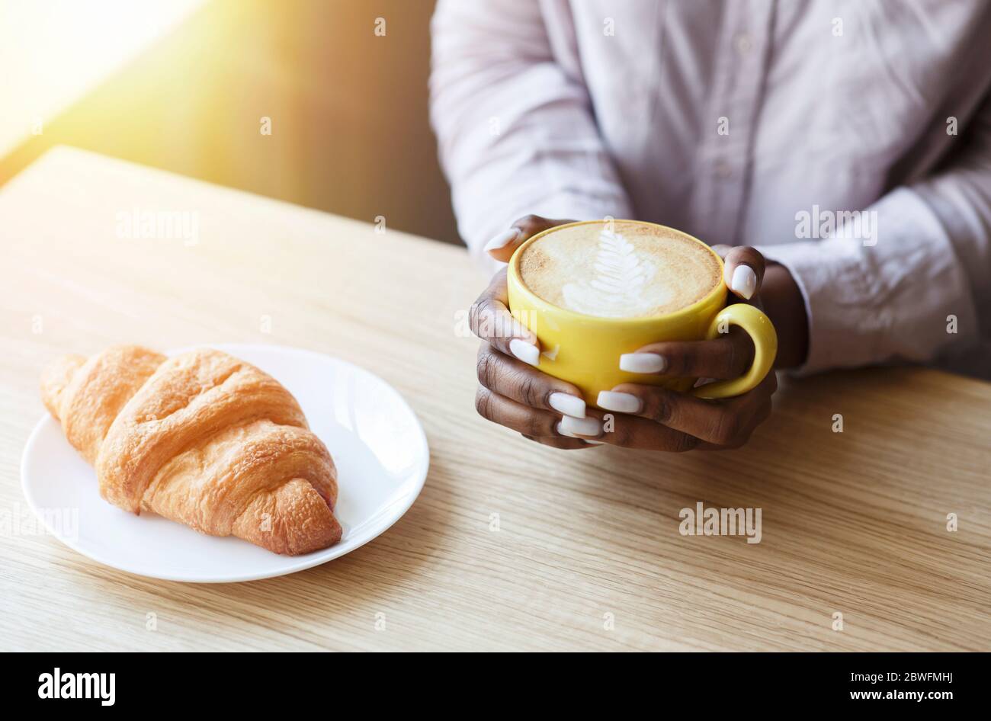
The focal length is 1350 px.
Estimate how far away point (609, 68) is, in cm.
93.7
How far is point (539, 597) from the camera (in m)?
0.628
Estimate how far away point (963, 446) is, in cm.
73.3
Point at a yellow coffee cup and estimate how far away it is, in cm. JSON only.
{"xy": [618, 337], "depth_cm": 60.0}
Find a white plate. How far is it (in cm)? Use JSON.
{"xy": [194, 555], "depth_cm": 61.6}
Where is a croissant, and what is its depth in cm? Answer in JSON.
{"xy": [199, 443], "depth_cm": 64.0}
